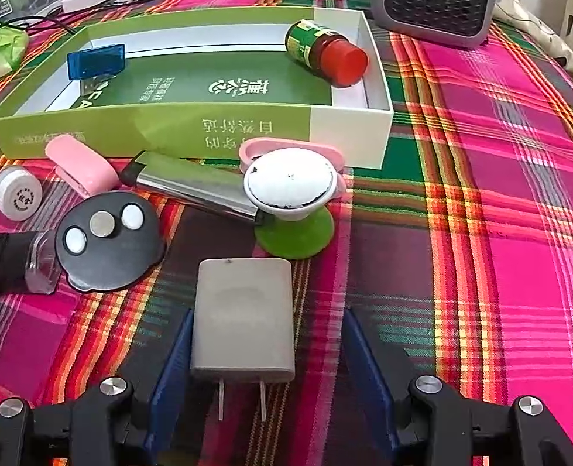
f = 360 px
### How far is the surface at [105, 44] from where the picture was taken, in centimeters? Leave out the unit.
26.0

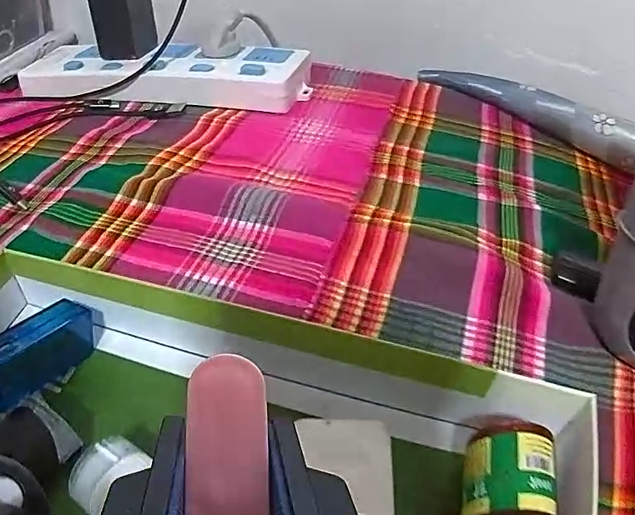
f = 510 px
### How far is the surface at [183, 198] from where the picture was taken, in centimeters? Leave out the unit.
27.2

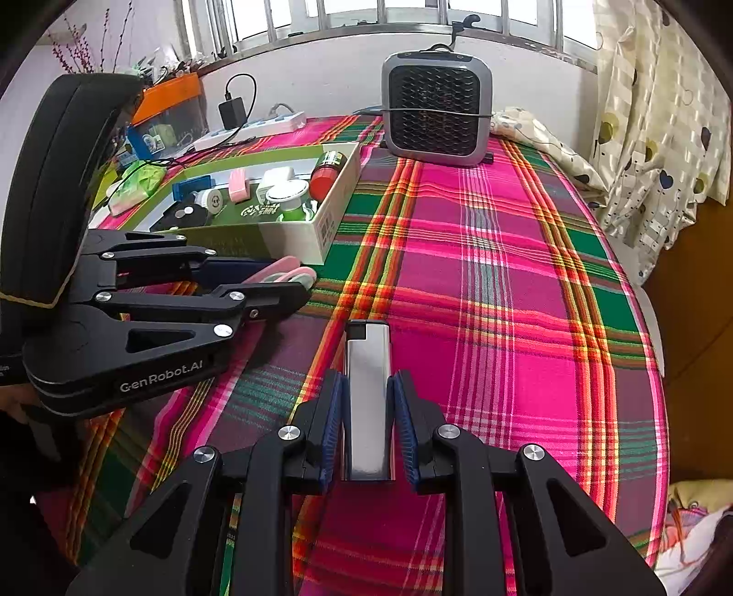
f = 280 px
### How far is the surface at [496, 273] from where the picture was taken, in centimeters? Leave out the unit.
16.7

